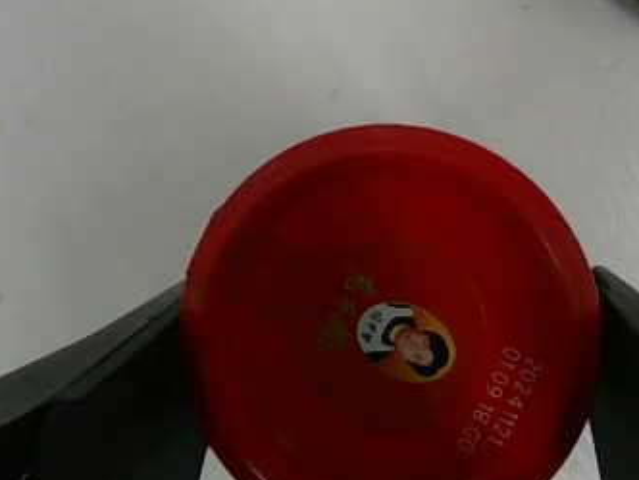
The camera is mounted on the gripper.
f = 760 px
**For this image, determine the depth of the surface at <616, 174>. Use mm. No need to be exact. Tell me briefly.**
Estimated at 232 mm.

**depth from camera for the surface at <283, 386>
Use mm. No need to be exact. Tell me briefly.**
I'd say 118 mm.

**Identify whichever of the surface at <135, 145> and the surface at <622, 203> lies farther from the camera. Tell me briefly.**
The surface at <135, 145> lies farther out.

